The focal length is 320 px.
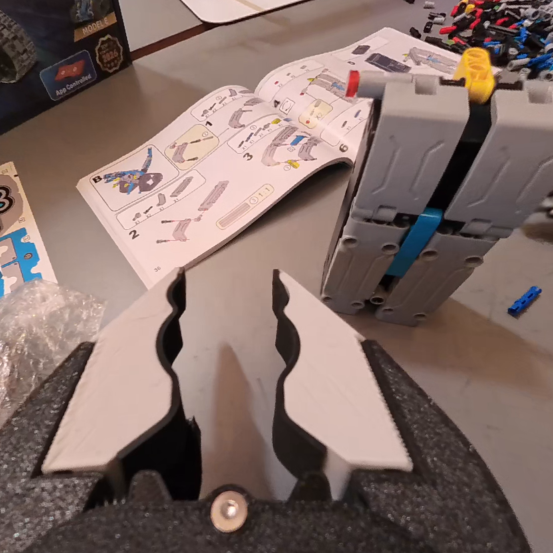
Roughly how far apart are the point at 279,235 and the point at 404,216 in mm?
100

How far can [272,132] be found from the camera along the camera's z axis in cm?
25.5

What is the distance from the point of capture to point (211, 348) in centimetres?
17.8

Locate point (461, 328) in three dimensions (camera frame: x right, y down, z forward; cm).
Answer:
(10.1, 3.1, 19.4)

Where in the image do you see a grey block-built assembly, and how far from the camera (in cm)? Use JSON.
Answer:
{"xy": [448, 185], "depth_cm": 12.5}

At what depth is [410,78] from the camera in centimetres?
11.6

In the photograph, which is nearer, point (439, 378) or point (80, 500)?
point (80, 500)

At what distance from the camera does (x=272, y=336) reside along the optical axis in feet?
0.60

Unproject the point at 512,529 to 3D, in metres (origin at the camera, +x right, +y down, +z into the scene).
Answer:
(0.038, 0.042, 0.055)

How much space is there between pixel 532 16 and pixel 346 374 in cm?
46.5

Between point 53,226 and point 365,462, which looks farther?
point 53,226

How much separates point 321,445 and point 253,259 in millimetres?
158

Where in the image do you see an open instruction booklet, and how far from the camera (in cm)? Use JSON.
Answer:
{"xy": [236, 160], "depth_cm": 24.5}

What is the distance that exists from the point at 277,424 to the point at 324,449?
0.01 metres

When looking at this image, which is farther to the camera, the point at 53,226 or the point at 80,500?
the point at 53,226

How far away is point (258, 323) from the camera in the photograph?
188mm

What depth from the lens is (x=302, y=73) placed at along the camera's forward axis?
0.31 metres

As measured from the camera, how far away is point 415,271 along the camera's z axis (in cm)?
15.5

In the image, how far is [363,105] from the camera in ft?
0.94
